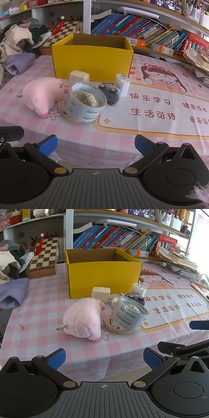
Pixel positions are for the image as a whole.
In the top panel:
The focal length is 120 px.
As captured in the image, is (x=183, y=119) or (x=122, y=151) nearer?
(x=122, y=151)

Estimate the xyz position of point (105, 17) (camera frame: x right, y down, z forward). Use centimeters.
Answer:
(1.6, -54.3, 60.8)

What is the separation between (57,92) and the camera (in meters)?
0.266

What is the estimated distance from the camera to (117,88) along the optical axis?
0.302m

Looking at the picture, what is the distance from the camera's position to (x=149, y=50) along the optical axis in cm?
63.9

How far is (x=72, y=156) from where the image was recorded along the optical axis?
9.67 inches

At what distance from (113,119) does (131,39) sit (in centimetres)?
56.1

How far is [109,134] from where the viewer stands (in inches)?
9.67

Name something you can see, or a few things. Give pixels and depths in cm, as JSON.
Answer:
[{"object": "pink plush pig", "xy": [41, 95], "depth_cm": 22.9}, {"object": "bench", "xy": [156, 138], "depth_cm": 24.6}, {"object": "yellow box", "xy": [93, 60], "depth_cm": 33.0}]

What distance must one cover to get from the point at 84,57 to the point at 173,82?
0.375 meters

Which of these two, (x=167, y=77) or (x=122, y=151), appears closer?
(x=122, y=151)

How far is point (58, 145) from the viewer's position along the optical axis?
236mm

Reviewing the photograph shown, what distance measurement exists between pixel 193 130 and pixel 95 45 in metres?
0.491

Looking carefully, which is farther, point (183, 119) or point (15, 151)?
point (183, 119)

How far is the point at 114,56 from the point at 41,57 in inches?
16.03

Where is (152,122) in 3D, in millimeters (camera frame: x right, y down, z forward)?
(120, 44, 279)

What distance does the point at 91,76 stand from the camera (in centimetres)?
36.9

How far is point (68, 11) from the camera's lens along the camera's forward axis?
724mm
